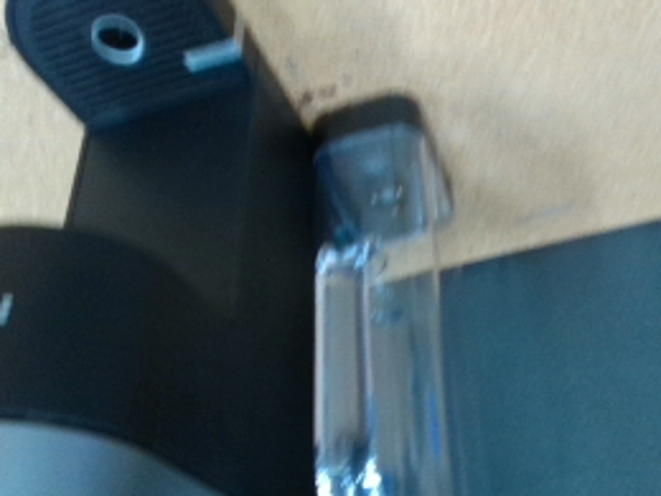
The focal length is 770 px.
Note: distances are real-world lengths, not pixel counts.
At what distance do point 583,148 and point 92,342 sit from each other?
0.395m

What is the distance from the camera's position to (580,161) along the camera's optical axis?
1.865 ft

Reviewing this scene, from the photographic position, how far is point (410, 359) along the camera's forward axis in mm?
411

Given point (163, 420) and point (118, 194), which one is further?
point (118, 194)

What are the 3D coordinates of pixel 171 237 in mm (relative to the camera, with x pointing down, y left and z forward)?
(-5, 85, 421)

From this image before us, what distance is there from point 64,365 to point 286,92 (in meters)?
0.282

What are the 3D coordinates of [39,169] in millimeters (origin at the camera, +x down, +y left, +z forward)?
(-57, 210, 579)

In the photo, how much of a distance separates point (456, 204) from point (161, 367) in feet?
1.168

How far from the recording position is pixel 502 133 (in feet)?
1.789

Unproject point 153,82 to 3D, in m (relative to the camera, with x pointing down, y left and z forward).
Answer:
(-0.097, 0.104, 0.470)

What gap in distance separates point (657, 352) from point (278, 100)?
0.342 meters

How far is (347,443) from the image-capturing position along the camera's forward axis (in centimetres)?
34.7

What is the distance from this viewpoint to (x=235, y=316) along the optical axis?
0.373 m

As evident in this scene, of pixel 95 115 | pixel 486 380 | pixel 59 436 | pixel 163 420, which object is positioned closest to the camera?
pixel 59 436

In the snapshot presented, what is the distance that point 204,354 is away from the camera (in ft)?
1.109

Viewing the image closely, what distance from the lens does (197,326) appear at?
338 mm

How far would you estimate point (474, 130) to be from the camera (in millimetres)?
543

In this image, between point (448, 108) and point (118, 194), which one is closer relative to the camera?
point (118, 194)

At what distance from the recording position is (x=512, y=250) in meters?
0.662

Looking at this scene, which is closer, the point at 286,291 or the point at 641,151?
the point at 286,291

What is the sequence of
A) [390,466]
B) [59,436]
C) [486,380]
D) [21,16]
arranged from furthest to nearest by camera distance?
[486,380], [21,16], [390,466], [59,436]

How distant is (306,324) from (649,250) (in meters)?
0.324

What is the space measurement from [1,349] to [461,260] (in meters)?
0.459
